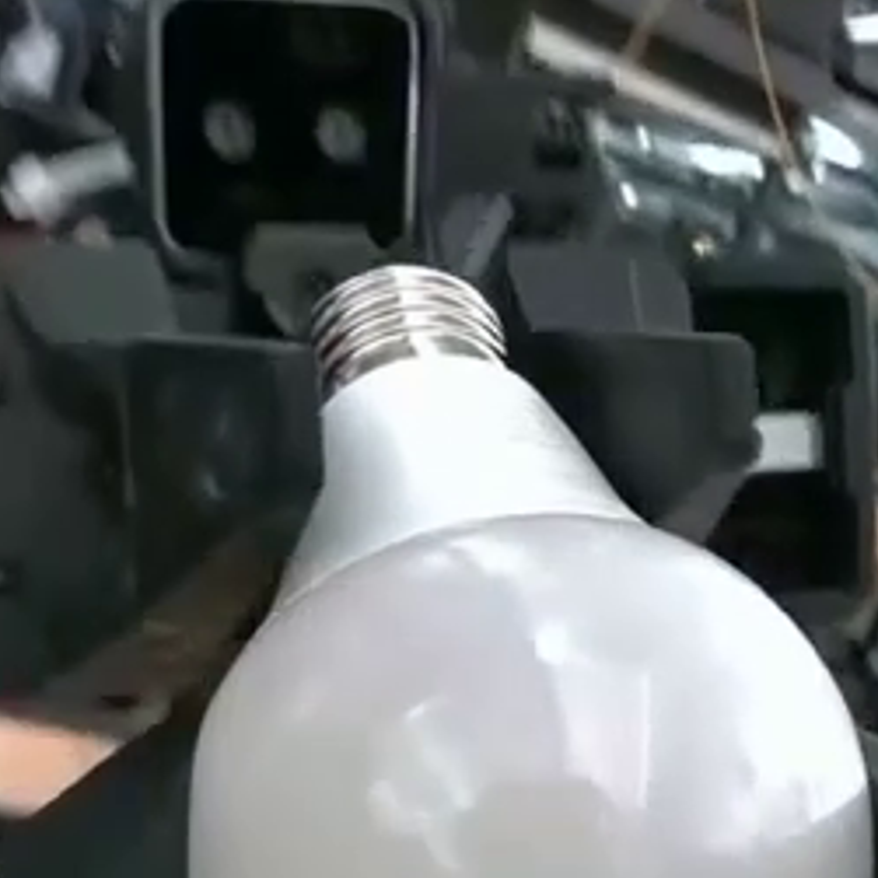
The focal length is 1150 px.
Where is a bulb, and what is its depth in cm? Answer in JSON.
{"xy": [536, 848], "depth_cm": 7.8}
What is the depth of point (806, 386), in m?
0.19
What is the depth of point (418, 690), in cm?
8.0
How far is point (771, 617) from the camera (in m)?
0.09
